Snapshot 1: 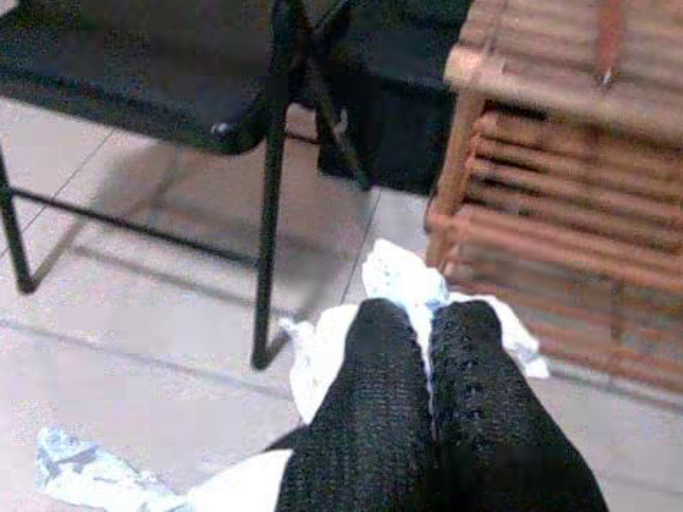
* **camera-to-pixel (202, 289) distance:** 927 mm
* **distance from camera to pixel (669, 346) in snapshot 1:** 834 mm
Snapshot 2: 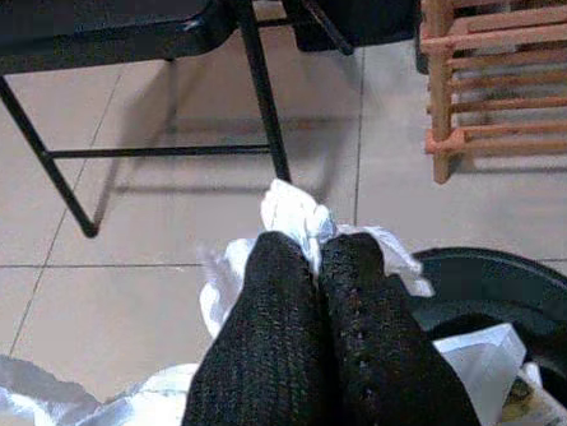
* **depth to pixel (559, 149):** 673 mm
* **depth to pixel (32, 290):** 891 mm
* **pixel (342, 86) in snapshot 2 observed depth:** 918 mm
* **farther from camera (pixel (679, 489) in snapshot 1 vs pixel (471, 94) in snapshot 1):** Pixel (679, 489) in snapshot 1
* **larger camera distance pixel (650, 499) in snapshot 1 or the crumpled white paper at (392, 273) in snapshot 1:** Pixel (650, 499) in snapshot 1
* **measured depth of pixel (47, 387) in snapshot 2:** 92 mm
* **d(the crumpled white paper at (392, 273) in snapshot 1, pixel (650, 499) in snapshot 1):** 785 mm
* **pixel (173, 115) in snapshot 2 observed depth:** 1008 mm
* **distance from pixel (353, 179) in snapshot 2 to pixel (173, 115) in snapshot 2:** 405 mm
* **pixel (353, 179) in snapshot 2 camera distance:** 815 mm
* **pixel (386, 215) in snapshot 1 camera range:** 1027 mm
